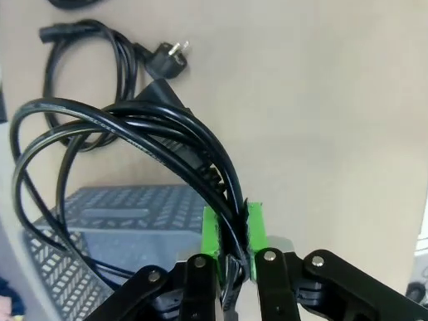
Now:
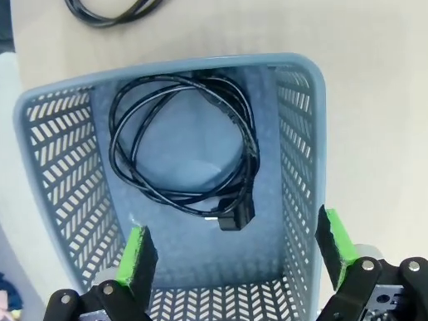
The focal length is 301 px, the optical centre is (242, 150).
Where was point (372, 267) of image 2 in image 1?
on the gripper
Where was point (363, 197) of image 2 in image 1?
hidden
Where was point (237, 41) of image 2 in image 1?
hidden
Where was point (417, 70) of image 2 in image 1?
[348, 184]
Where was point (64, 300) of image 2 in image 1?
on the gripper
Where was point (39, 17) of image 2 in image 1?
[29, 127]
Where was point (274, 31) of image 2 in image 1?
hidden
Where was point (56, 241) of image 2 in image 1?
[52, 308]
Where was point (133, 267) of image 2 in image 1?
on the gripper
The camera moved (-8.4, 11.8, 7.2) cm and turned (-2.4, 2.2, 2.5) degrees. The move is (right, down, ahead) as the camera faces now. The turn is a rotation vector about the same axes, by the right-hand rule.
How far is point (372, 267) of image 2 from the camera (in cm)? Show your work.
Match in image 1: it moves with the camera, so can't triangulate
Depth by eye ≈ 9.4 cm
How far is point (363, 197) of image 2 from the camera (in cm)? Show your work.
Match in image 1: hidden, so can't triangulate
Depth by eye ≈ 36.0 cm
